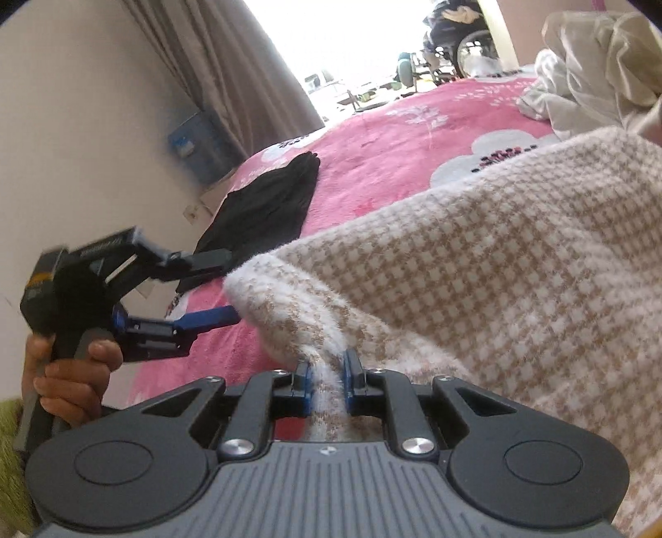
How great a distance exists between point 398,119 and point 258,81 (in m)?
1.103

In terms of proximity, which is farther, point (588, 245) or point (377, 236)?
point (377, 236)

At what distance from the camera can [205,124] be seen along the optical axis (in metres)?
1.301

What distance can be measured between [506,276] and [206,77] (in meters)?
1.605

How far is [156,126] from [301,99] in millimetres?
752

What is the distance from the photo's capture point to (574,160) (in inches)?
7.28

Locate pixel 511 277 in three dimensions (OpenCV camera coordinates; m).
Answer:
(0.113, -0.005, 0.172)

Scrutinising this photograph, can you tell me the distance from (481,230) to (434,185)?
186 millimetres

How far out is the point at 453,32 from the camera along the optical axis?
130.6cm

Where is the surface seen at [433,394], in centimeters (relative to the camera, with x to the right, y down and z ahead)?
(3.0, 3.1, 8.3)

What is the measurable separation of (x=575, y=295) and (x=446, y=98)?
1.879ft

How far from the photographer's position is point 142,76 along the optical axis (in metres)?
1.100

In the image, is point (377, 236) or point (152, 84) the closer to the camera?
point (377, 236)

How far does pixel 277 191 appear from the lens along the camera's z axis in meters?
0.507

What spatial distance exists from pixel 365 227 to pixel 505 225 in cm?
10.8

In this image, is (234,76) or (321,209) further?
(234,76)

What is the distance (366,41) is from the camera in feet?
7.082

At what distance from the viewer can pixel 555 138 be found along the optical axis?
30.8cm

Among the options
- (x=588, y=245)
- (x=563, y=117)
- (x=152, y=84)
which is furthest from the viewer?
(x=152, y=84)

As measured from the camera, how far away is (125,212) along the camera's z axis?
42.13 inches

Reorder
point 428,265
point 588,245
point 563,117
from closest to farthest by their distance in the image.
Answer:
1. point 588,245
2. point 428,265
3. point 563,117

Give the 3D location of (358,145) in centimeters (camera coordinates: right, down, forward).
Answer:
(5.1, -26.8, 54.6)

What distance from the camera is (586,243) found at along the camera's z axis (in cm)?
14.5
